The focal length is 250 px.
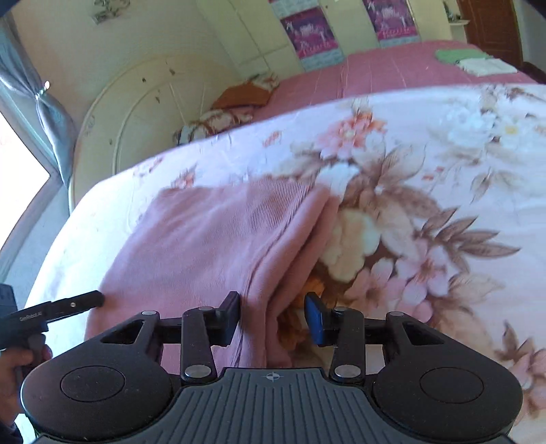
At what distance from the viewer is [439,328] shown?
0.377 ft

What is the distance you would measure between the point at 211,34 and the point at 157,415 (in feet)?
8.16

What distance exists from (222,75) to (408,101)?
1.98 m

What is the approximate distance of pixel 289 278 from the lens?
0.15 metres

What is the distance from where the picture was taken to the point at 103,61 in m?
0.90

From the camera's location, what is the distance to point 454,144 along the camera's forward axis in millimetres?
186

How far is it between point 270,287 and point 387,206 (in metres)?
0.11

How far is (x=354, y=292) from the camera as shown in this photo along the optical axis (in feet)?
0.52

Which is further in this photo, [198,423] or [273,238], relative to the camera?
[273,238]

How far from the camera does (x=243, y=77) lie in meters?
2.05

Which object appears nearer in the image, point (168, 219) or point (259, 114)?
point (168, 219)

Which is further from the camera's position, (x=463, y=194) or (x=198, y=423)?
(x=463, y=194)

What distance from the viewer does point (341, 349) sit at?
0.07 metres

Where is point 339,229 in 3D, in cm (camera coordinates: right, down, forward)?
(5.0, -0.6, 19.4)

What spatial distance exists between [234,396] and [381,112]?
0.32m

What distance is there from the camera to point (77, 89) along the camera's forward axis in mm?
807

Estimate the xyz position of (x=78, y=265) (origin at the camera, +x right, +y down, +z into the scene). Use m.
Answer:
(-0.400, 0.059, 0.409)

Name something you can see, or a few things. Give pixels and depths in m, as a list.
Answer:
- floral bedspread (426, 164): 0.189 m
- pink knit garment (212, 246): 0.206 m
